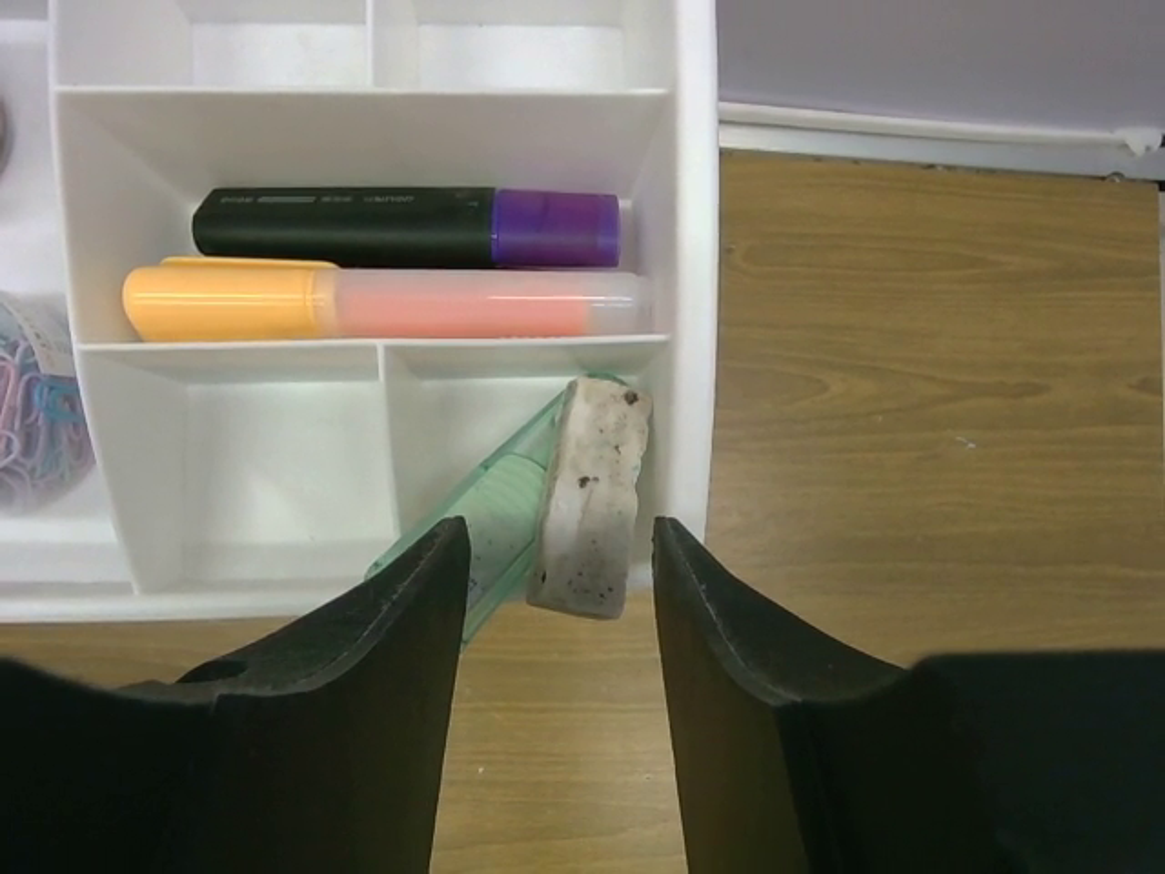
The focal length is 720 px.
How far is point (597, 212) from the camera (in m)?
0.179
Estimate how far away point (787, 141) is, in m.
0.429
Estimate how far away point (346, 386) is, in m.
0.189
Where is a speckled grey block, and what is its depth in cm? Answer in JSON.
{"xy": [592, 501], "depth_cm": 15.8}
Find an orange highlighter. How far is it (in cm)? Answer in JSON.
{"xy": [184, 299], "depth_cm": 15.1}
